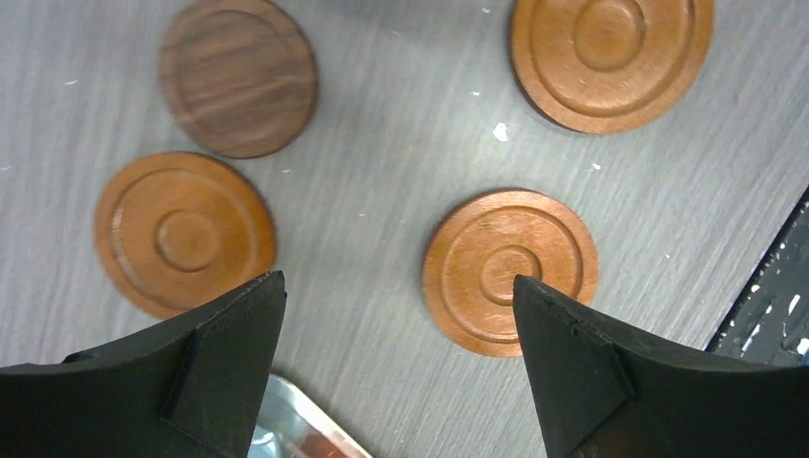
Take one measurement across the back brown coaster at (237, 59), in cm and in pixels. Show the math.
Real span ≈ 9.0 cm
Edge pixels: (159, 79), (316, 79)
Span in the image = 316 − 159 = 157 px
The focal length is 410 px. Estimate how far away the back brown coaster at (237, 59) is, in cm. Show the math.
Distance from the camera = focal length × real span ÷ span in the image = 410 × 9.0 ÷ 157 = 23.5 cm
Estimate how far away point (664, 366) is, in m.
0.064
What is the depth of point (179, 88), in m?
0.234
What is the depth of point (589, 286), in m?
0.259
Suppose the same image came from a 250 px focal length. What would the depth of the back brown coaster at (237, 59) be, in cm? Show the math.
Distance from the camera = focal length × real span ÷ span in the image = 250 × 9.0 ÷ 157 = 14.3 cm
